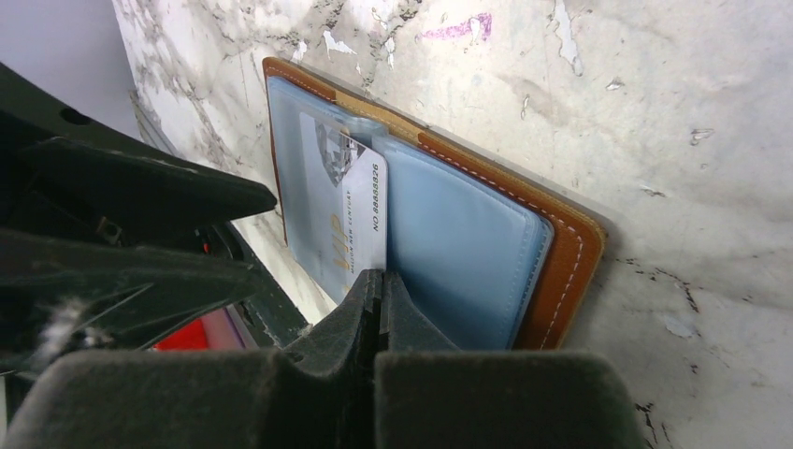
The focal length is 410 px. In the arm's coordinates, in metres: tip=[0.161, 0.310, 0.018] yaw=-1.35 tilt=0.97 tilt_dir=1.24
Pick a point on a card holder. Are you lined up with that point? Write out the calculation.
Card holder: at (420, 152)
Going straight down, the gripper lands at: (401, 271)
Error right in the picture ≈ 0.020 m
Error up in the picture ≈ 0.051 m
Picture right, in the arm's axes = (cos(yaw), sin(yaw)) = (cos(-1.35), sin(-1.35)) = (0.219, -0.976)
Picture up, in the arm's axes = (-sin(yaw), cos(yaw)) = (0.976, 0.219)
Move = error right × picture right + error up × picture up = 0.020 × (0.219, -0.976) + 0.051 × (0.976, 0.219) = (0.054, -0.008) m
Goal = tip + move = (0.161, 0.310) + (0.054, -0.008) = (0.215, 0.302) m
Distance to move = √(0.054² + (-0.008)²) = 0.055 m
Lined up (within 0.02 m)? 0.055 ≥ 0.02, so no
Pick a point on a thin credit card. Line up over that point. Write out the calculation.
Thin credit card: at (345, 167)
Going straight down, the gripper lands at: (401, 271)
Error right in the picture ≈ -0.016 m
Error up in the picture ≈ 0.039 m
Picture right, in the arm's axes = (cos(yaw), sin(yaw)) = (cos(-1.35), sin(-1.35)) = (0.219, -0.976)
Picture up, in the arm's axes = (-sin(yaw), cos(yaw)) = (0.976, 0.219)
Move = error right × picture right + error up × picture up = -0.016 × (0.219, -0.976) + 0.039 × (0.976, 0.219) = (0.035, 0.024) m
Goal = tip + move = (0.161, 0.310) + (0.035, 0.024) = (0.196, 0.334) m
Distance to move = √(0.035² + 0.024²) = 0.042 m
Lined up already (within 0.02 m)? 0.042 ≥ 0.02, so no
